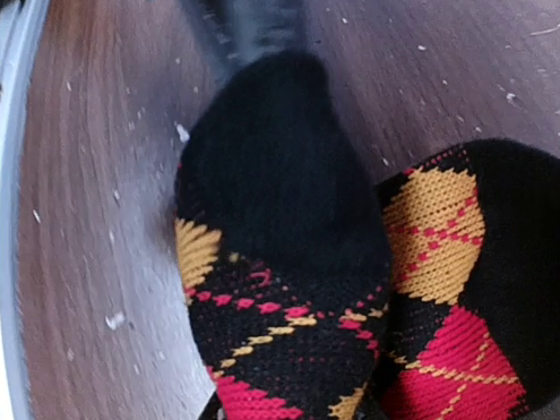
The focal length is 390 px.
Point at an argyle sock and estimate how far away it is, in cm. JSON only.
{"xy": [285, 257], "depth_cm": 6.5}
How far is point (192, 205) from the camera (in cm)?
7.2
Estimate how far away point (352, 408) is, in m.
0.06
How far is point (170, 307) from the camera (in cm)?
12.1
